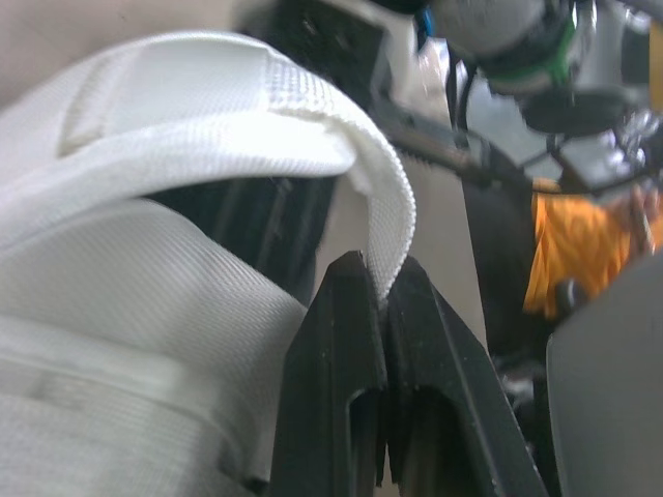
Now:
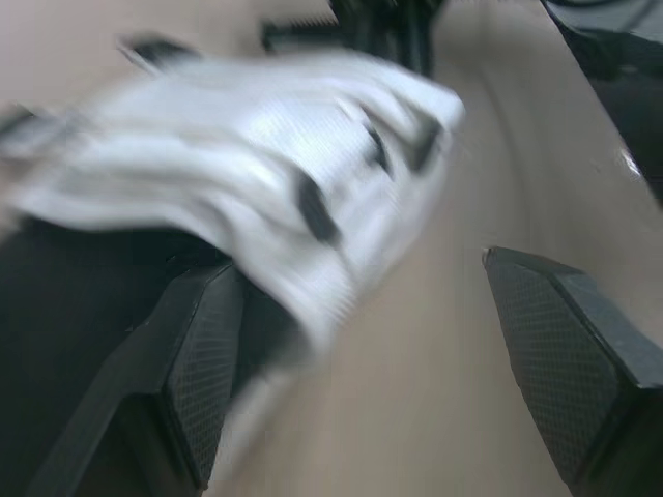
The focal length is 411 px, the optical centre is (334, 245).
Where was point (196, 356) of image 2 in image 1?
on the gripper
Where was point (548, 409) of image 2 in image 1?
on the gripper
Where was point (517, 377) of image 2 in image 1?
on the gripper
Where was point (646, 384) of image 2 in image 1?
on the gripper
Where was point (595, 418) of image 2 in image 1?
on the gripper
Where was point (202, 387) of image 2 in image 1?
on the gripper
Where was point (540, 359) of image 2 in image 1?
on the gripper
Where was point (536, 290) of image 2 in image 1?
on the gripper
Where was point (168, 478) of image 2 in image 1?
on the gripper
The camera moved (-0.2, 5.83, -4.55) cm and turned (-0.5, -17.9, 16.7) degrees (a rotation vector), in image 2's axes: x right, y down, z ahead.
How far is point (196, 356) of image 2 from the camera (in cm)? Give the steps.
In image 1: it moves with the camera, so can't triangulate
Depth ≈ 6.9 cm
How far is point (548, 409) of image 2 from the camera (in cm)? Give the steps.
In image 1: it moves with the camera, so can't triangulate
Depth ≈ 7.4 cm
